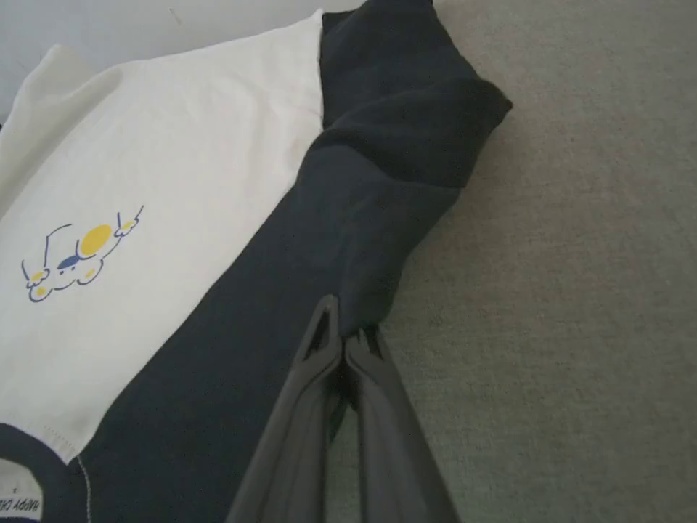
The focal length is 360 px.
> camera to the garment near [159, 182] distance pls
(A) 0.152 meters
(B) 0.240 meters
B
> Depth of point [541, 319] from the viewer?
(A) 0.155 meters
(B) 0.391 meters
(C) 0.246 meters
A
> Camera distance of the pale wall near [27, 29]?
(A) 1.011 meters
(B) 0.672 meters
(C) 0.447 meters
C
> How far from the pale wall near [27, 29] is point [541, 319]?
(A) 0.675 meters
(B) 0.310 meters
(C) 0.457 meters
A
> i need the depth for point [535, 153]
(A) 0.043 meters
(B) 0.092 meters
(C) 0.196 meters
(D) 0.020 meters
C
> Quick one: how much further out is point [679, 133] than point [614, 474]?
(A) 0.016 meters
(B) 0.061 meters
(C) 0.032 meters
B
> Now determine: point [513, 195] or point [276, 136], which is farther from the camera?
(A) point [513, 195]
(B) point [276, 136]
B
> What is the depth value of point [203, 383]?
(A) 0.155 meters
(B) 0.319 meters
(C) 0.660 meters
A
